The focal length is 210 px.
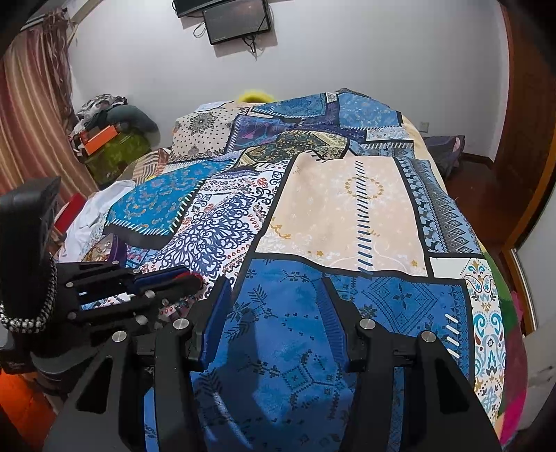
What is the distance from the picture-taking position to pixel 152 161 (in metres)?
0.996

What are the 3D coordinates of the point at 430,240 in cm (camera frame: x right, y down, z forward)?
(16.9, 1.1, 18.3)

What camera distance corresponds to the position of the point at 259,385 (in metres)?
0.099

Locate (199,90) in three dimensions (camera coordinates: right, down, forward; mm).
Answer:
(-520, -1018, 1262)

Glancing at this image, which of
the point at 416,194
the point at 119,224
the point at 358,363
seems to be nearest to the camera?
the point at 358,363

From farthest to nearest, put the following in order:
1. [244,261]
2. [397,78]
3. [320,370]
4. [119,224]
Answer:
[397,78]
[119,224]
[244,261]
[320,370]

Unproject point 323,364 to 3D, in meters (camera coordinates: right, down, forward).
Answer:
(0.032, 0.083, 0.111)

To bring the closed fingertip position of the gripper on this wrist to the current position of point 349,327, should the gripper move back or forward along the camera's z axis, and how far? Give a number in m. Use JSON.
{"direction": "back", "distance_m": 0.054}

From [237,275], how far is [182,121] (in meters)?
0.678

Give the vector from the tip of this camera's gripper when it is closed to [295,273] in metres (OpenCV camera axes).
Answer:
(0.018, -0.002, 0.037)

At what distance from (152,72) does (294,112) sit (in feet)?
4.475

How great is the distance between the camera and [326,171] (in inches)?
11.92

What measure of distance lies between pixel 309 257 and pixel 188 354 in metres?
0.138

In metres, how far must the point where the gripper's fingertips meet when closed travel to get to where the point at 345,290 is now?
0.065

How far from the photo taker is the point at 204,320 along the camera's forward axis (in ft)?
0.254

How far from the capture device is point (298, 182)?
270mm

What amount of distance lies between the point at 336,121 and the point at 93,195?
1.154m

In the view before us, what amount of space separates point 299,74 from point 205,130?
37.51 inches

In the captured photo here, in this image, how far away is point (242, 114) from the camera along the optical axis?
0.639 metres

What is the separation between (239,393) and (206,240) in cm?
15.1

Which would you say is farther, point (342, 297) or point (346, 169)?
point (346, 169)

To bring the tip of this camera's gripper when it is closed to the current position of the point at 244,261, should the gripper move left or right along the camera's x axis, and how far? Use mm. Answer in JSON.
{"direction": "left", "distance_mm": 25}

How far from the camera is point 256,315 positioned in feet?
0.450

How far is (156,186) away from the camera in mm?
401

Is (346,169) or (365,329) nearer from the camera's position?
(365,329)

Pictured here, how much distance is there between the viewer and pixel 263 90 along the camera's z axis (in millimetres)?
1243
